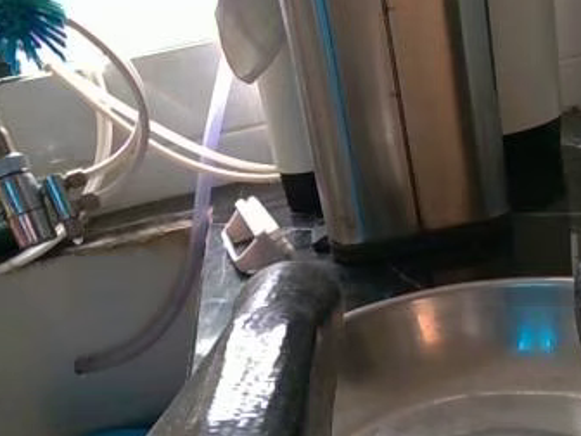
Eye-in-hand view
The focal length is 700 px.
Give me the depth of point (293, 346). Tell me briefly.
Its depth is about 2.7 in.
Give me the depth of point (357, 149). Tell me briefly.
Its depth is about 13.9 in.
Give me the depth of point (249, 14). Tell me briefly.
Its depth is about 16.7 in.
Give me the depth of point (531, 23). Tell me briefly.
Its depth is about 17.0 in.
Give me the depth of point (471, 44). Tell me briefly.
Its depth is about 13.2 in.
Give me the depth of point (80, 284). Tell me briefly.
Its depth is about 22.1 in.
